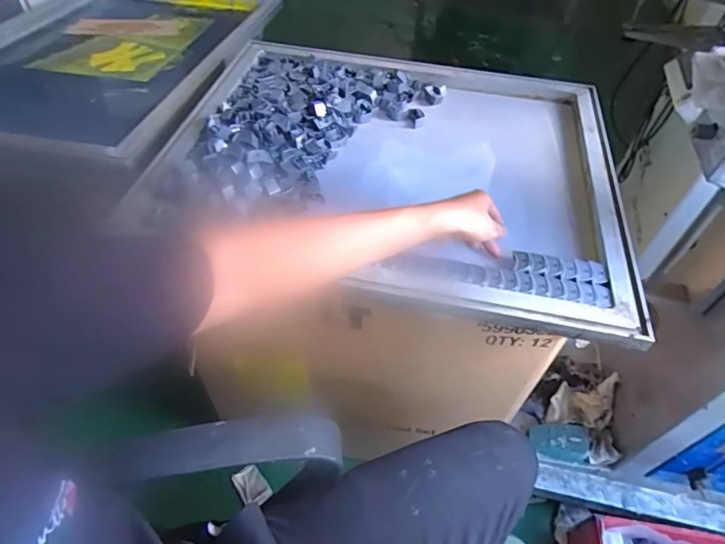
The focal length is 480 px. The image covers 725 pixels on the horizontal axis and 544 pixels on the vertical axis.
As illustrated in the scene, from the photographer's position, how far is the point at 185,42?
1114mm

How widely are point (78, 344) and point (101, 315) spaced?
2.75 inches

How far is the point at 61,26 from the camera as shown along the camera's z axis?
43.13 inches

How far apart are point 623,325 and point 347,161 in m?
0.471

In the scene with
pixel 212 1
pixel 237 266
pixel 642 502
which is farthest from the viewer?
pixel 212 1

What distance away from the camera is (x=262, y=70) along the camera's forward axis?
91.3cm

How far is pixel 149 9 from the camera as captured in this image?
4.235ft

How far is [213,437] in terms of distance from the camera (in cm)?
48.3

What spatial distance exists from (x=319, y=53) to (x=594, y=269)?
67.1 cm

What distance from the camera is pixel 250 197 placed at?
27.09 inches

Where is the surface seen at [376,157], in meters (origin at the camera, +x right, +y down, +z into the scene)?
(0.023, -0.193, 0.802)

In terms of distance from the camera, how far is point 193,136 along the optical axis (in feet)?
2.510

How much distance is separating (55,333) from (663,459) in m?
1.192

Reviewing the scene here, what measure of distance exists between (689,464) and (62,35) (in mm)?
1573

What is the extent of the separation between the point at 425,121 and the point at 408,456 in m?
0.567

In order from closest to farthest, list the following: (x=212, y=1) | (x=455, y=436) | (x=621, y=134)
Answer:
(x=455, y=436) < (x=212, y=1) < (x=621, y=134)

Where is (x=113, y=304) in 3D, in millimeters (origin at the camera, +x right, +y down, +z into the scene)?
(-499, 66, 955)

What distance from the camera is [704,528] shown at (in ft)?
3.166

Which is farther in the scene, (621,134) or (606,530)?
(621,134)

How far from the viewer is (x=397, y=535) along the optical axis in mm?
492

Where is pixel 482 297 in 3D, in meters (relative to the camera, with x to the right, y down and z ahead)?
(0.147, 0.031, 0.582)

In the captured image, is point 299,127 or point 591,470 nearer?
point 299,127

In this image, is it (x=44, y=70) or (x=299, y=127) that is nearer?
(x=299, y=127)
